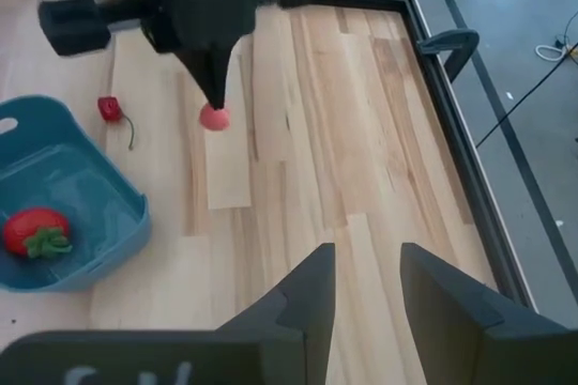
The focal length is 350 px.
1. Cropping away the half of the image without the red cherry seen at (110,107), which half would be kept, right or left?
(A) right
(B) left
B
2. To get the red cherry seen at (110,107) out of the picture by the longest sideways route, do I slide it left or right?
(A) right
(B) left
A
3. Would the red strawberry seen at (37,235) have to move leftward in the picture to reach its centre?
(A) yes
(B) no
B
